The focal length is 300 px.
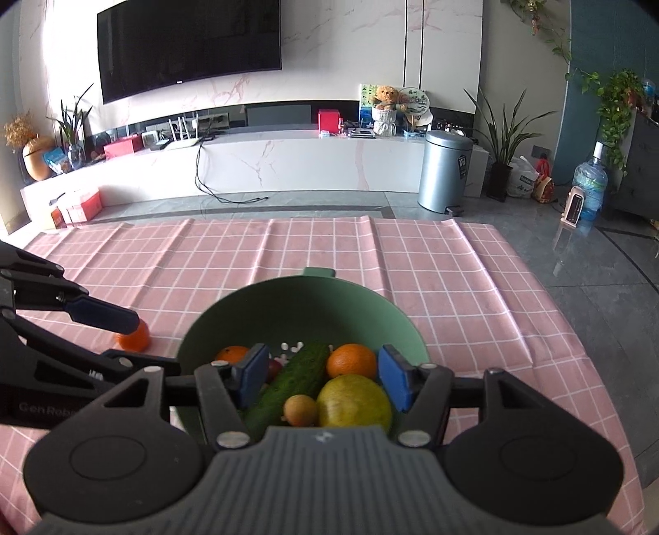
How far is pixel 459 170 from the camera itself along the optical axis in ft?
4.38

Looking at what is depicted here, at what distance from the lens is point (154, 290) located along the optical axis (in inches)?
15.53

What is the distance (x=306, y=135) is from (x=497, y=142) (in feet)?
3.80

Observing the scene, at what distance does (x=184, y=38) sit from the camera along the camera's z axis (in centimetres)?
119.7

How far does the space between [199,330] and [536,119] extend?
233.8 cm

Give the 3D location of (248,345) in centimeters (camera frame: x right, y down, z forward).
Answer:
(-7.5, 6.7, 29.2)

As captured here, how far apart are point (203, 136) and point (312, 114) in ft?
2.21

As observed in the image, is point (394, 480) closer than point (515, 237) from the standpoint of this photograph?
Yes

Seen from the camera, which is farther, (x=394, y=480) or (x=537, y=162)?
(x=537, y=162)

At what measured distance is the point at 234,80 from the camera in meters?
1.48

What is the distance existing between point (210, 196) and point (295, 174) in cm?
51.3

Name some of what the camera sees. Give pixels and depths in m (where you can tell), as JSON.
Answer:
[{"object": "bin", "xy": [445, 171], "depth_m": 1.352}, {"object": "orange", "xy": [134, 338]}]

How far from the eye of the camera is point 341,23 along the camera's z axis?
127.7cm

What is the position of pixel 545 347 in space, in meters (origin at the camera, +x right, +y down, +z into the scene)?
(0.275, 0.088, 0.304)

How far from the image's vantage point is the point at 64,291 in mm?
133

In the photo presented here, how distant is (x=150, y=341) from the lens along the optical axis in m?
0.32

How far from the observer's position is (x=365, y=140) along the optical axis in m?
1.51

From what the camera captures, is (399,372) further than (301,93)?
No
